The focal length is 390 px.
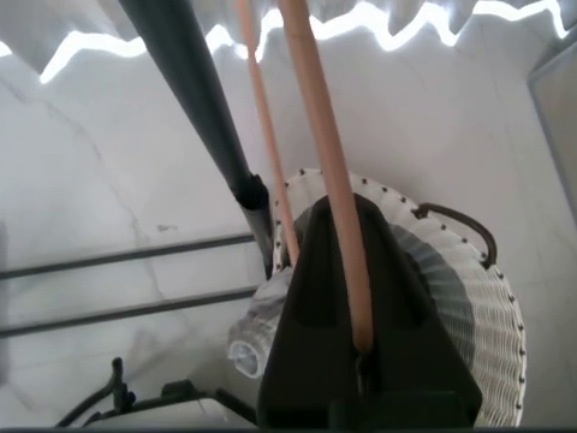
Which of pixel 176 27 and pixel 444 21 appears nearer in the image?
pixel 176 27

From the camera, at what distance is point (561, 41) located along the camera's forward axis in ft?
3.753

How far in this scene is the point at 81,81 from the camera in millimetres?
1121

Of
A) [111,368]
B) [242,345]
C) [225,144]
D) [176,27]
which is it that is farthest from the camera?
[111,368]

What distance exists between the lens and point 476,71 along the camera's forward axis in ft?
3.806

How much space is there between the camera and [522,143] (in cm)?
112.5

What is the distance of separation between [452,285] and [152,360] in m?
0.755

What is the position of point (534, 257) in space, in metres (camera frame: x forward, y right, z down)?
(1.061, 0.708, 0.119)

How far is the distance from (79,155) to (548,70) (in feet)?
4.534

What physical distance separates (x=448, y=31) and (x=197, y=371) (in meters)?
1.232

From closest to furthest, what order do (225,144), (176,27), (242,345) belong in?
(176,27) < (225,144) < (242,345)

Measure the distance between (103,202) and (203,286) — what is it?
353mm

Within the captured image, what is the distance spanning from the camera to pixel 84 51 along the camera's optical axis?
1.132 meters

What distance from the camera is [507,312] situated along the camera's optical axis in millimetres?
591

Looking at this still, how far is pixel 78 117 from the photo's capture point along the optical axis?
1.102 metres

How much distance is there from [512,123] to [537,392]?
0.777m

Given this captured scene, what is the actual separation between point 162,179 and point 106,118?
0.241 meters

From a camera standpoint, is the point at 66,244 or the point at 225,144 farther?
the point at 66,244

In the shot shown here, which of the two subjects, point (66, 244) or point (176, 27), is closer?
point (176, 27)

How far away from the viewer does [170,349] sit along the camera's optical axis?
39.63 inches

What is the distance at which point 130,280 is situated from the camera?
3.386ft

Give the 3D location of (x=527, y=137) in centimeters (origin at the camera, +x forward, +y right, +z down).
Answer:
(112.9, 73.1, -24.1)

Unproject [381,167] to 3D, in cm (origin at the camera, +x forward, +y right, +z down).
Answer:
(109.9, 27.1, -14.1)
